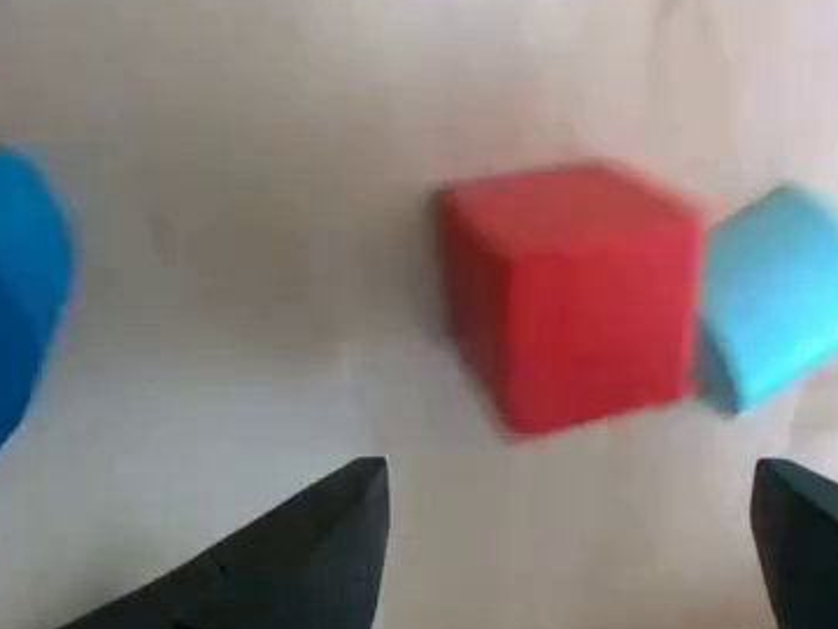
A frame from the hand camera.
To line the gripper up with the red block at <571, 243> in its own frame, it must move 0.036 m up.
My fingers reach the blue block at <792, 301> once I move 0.041 m to the right, 0.018 m up and 0.031 m forward.
